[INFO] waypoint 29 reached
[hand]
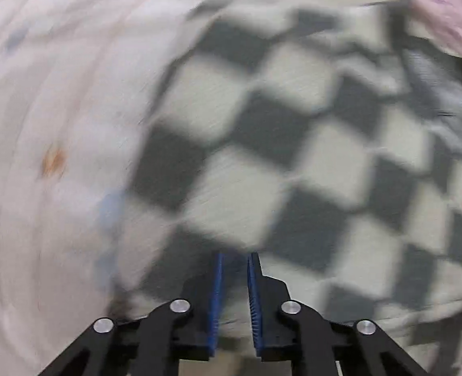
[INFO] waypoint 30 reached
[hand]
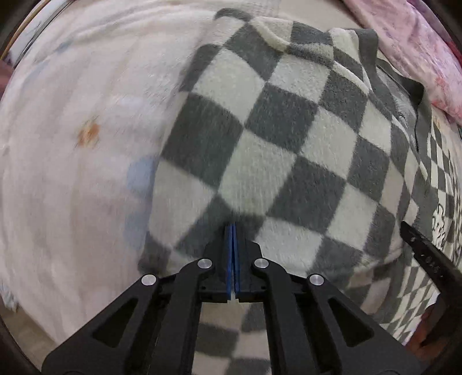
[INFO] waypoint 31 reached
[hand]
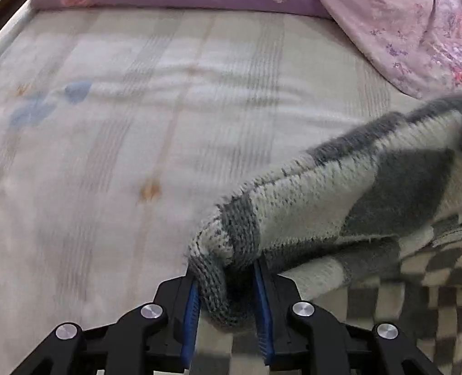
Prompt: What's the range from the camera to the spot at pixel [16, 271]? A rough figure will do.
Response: Looks like 31 cm.

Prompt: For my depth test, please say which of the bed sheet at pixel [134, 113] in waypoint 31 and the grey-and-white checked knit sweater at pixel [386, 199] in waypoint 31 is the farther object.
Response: The bed sheet lies farther out.

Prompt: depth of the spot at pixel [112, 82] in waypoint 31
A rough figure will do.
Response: Looks like 43 cm.

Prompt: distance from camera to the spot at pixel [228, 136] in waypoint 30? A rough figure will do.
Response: 12 cm from the camera.

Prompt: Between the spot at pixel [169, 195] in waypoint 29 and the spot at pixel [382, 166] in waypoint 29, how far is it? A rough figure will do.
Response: Approximately 13 cm.

